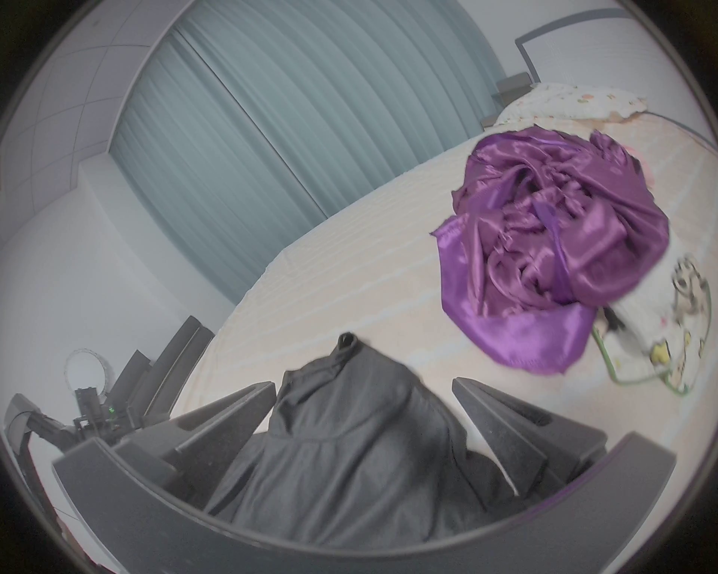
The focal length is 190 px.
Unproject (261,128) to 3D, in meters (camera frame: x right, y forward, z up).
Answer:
(-0.690, 1.051, 1.131)

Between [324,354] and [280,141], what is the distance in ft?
4.916

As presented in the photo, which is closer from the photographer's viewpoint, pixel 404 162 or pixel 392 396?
pixel 392 396

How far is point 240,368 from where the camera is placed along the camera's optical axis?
371mm

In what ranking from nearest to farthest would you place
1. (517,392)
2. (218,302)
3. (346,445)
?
(517,392), (346,445), (218,302)

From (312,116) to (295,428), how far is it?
1554 millimetres

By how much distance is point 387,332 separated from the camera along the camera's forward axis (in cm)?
22.6

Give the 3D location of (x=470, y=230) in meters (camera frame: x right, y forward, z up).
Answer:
(0.105, 0.163, 0.053)

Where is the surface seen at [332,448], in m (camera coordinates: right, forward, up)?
(-0.022, 0.135, -0.137)

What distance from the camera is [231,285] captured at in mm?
2013

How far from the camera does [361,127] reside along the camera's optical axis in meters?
1.048

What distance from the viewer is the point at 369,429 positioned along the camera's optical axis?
0.132 meters

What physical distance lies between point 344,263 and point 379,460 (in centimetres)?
39.3

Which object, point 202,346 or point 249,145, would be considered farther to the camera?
point 202,346

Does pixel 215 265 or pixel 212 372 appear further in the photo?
pixel 215 265

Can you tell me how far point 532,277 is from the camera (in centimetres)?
10.9

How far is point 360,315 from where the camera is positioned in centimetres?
27.9

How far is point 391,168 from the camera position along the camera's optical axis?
46.96 inches

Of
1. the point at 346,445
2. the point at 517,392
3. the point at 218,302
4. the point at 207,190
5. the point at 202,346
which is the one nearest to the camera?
the point at 517,392

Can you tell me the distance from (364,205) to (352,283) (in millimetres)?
609

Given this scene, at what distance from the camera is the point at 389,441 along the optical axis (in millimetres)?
121

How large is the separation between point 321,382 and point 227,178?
179.3cm

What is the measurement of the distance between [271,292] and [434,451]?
0.661 metres
